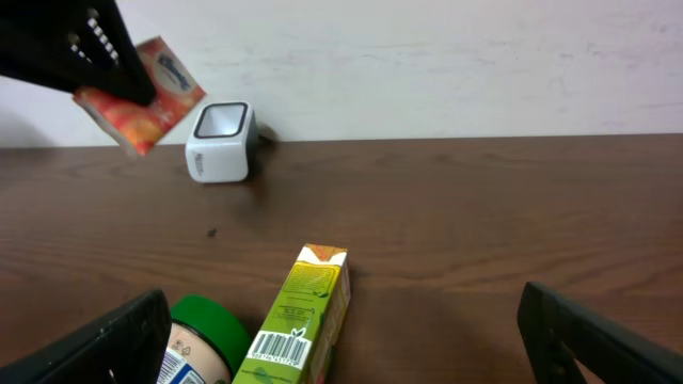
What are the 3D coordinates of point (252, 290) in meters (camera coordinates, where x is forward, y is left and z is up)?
(0.323, 0.080, -0.094)

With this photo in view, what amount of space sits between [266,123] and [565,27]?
1.595 feet

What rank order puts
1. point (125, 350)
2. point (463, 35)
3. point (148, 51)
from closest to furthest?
point (125, 350) → point (148, 51) → point (463, 35)

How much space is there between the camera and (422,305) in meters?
0.296

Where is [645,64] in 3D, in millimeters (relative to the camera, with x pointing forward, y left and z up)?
(512, -458, 188)

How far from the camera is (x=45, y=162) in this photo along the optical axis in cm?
61.9

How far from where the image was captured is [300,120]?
0.609 m

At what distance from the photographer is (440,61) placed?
53.5 centimetres

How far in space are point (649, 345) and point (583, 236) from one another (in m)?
0.359

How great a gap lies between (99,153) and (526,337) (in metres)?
0.749

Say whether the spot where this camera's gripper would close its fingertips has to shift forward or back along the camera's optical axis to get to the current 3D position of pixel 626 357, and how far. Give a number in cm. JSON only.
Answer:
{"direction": "back", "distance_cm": 3.4}

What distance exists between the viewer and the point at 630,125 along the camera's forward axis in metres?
0.561

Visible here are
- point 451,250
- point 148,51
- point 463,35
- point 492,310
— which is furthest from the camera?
point 463,35

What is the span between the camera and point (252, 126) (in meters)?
0.527

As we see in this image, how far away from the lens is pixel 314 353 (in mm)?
211

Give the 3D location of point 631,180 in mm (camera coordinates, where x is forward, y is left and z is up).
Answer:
(446, -381, 13)

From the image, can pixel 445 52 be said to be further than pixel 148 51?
Yes

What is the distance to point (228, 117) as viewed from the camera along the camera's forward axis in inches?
20.39

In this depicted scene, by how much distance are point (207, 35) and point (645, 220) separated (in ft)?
2.081

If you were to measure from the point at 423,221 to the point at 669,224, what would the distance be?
0.259 metres

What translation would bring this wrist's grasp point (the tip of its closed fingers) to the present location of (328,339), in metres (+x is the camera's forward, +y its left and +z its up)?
(0.144, 0.007, -0.068)

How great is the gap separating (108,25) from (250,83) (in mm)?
382

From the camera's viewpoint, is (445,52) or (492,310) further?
(445,52)

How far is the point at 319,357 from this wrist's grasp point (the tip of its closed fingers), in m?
0.146

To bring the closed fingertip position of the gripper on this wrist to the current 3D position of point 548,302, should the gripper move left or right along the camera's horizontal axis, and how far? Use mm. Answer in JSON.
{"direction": "right", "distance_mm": 51}

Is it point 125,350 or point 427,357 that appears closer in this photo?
point 125,350

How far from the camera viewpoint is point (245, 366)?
0.197m
